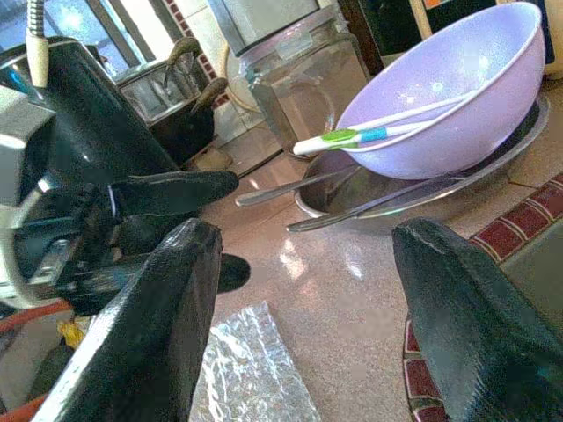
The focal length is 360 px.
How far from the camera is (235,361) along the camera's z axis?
20.7 cm

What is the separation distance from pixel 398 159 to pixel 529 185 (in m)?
0.079

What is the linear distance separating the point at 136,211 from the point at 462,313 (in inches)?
8.65

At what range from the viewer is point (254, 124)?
815 millimetres

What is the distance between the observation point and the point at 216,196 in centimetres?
23.8

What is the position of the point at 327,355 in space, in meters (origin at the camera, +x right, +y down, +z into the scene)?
(0.024, 0.076, 0.178)

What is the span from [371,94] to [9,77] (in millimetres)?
357

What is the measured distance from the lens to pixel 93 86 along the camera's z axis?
390 mm

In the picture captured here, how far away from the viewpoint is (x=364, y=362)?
0.164 meters

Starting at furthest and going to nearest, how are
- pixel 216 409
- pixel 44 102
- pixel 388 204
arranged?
pixel 44 102 → pixel 388 204 → pixel 216 409

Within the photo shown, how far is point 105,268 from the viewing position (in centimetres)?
16.1

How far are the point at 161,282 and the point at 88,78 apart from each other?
0.400m

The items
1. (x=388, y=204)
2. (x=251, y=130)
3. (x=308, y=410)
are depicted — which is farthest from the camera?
(x=251, y=130)

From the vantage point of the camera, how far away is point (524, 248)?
0.187 m

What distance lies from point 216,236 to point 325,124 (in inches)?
12.68

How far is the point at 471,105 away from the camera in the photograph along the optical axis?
0.600ft

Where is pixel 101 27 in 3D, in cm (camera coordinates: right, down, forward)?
(-38.7, -38.8, 76.0)

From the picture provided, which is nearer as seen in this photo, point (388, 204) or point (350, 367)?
point (350, 367)

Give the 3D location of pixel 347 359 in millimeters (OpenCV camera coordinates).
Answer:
(33, 74, 170)

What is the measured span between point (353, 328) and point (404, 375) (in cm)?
4.0

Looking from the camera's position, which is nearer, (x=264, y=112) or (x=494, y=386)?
(x=494, y=386)

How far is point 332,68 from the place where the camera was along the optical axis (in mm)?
380

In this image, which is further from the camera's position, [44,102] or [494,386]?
[44,102]
